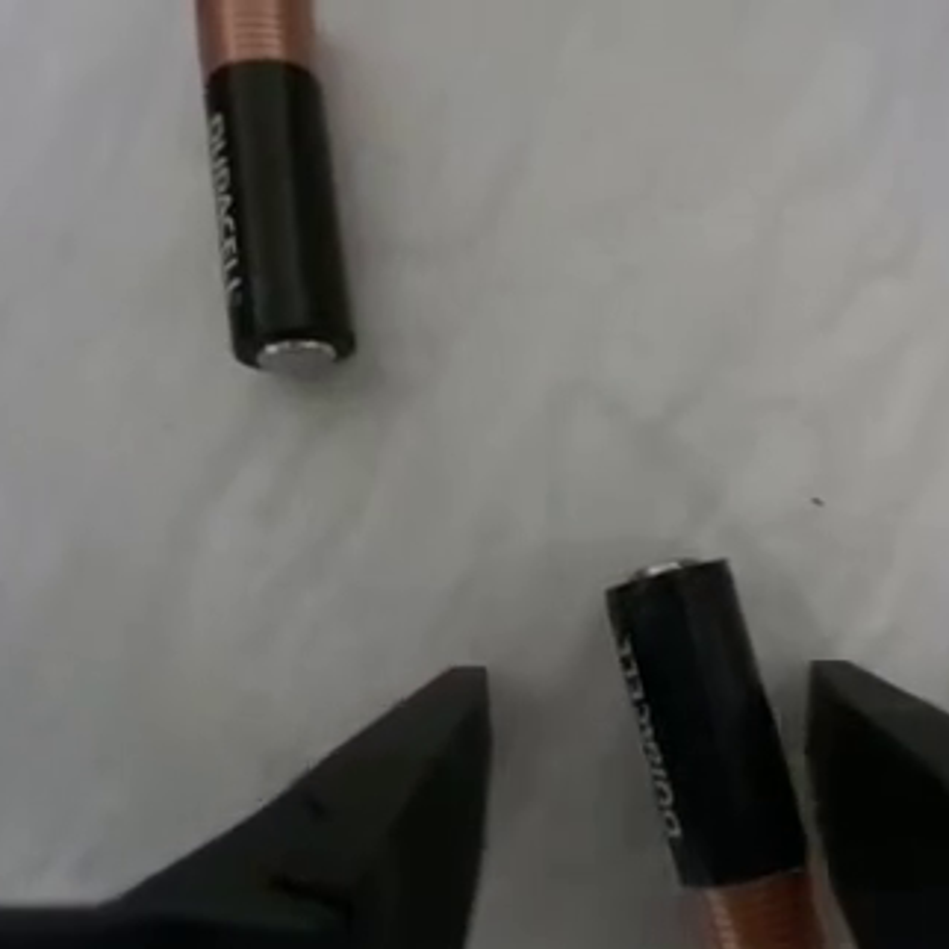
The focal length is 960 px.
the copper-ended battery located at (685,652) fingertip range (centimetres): 1.7
